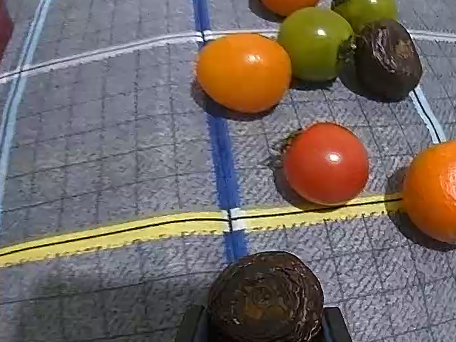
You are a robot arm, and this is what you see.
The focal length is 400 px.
1. If a curtain were drawn across the photo starting from the left edge, would the red tomato at (327, 163) be hidden before the centre is?
No
2. If the image were wrongly displayed as its mirror image, which way would one look from the red tomato at (327, 163) to find the orange tomato at (244, 73), right or left?
Right
